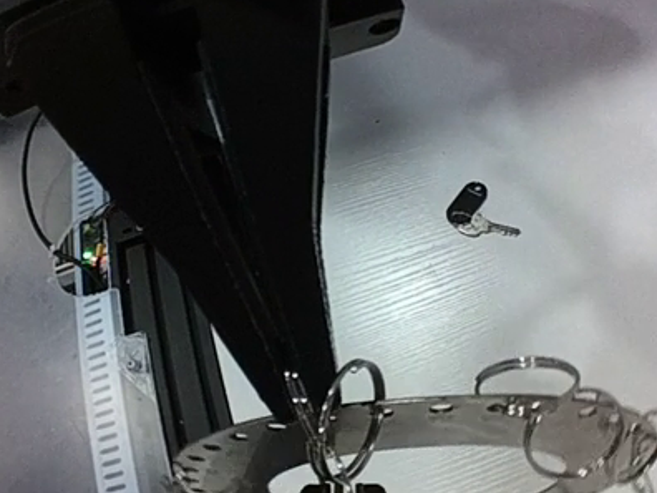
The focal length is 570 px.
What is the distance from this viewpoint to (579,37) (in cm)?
57.9

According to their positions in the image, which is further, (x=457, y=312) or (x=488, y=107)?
(x=488, y=107)

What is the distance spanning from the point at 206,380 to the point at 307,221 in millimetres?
393

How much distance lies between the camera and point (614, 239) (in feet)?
1.477

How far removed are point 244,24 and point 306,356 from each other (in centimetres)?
5.1

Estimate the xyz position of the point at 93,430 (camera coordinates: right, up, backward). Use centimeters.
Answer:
(-19.9, -15.7, -43.8)

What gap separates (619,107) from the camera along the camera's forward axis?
0.520 metres

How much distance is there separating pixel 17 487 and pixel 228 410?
0.212m

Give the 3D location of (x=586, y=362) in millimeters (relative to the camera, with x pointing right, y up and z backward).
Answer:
(199, -92, -403)

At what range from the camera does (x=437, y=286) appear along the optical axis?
1.504 ft

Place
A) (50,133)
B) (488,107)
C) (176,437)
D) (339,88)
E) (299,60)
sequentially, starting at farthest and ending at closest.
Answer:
(50,133), (339,88), (488,107), (176,437), (299,60)

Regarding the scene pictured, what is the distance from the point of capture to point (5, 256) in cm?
54.9

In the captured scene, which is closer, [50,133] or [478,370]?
[478,370]

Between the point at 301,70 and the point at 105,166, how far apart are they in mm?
31

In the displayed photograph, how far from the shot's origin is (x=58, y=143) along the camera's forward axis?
620 mm

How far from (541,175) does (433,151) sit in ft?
0.343

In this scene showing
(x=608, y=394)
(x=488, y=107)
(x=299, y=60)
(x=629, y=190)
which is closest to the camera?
(x=299, y=60)

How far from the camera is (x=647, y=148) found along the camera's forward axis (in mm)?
489

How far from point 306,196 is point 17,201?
619 millimetres

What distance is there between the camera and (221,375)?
44.9 centimetres

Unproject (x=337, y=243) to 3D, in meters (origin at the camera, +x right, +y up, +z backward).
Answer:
(0.008, 0.003, -0.494)

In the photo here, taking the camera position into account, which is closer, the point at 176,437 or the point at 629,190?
the point at 176,437

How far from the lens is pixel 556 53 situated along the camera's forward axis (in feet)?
1.869
